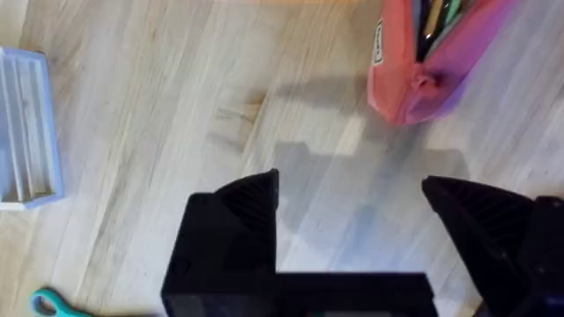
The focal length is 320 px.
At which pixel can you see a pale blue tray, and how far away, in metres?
(25, 128), 0.387 metres

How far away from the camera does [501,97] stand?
0.297 metres

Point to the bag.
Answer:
[433,75]

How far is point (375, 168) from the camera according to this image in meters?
0.328

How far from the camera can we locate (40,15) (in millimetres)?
392

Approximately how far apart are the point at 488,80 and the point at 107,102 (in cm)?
40.9

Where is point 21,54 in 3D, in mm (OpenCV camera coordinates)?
(-295, -124, 368)

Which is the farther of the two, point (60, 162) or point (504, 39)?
point (60, 162)

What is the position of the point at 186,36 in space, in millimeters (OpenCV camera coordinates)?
(-103, -139, 354)

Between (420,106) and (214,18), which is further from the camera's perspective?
(214,18)

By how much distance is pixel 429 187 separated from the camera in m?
0.188

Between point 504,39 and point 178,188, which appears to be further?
point 178,188

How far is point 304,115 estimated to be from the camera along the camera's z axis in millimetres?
337

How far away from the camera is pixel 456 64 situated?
24.1 centimetres

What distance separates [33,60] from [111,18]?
0.353 feet

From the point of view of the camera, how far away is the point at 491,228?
0.501 ft

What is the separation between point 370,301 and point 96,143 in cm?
39.8

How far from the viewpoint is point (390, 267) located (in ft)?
1.105

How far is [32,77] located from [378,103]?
1.315 feet
